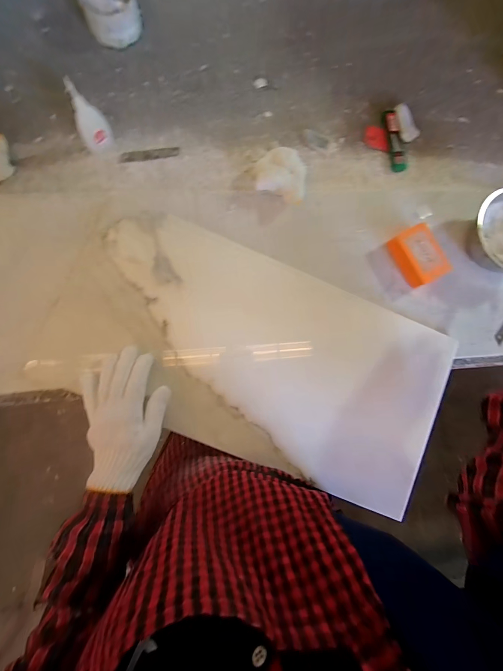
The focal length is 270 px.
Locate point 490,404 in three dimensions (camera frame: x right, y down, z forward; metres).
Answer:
(0.290, 0.083, 0.322)

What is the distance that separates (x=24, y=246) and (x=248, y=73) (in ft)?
1.597

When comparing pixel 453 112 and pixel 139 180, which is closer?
pixel 139 180

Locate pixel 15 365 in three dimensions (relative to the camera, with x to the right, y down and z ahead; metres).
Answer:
(-0.344, 0.043, 0.388)

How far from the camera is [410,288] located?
451 millimetres

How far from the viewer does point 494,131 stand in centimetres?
52.9

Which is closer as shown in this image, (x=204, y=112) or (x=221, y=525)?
(x=221, y=525)

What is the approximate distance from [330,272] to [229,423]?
307mm

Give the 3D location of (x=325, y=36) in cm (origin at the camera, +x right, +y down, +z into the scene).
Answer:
(13.9, -56.3, 50.1)

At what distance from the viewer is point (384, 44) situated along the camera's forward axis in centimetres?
51.5

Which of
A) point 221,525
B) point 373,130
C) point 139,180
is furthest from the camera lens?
point 373,130

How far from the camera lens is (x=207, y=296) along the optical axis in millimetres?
423

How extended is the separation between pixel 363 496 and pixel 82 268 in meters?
0.554

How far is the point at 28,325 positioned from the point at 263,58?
61.5cm

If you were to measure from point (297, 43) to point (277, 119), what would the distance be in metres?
0.162

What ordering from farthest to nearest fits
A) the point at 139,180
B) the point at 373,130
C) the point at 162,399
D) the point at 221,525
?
the point at 373,130
the point at 139,180
the point at 162,399
the point at 221,525

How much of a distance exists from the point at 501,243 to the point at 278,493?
1.806 feet

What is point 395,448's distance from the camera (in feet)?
1.387

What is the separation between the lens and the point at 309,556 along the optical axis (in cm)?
21.1

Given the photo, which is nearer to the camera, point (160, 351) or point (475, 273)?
point (160, 351)

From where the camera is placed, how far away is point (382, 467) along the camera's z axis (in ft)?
1.380

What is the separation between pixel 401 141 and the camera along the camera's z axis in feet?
1.598

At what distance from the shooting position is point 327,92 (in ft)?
1.632
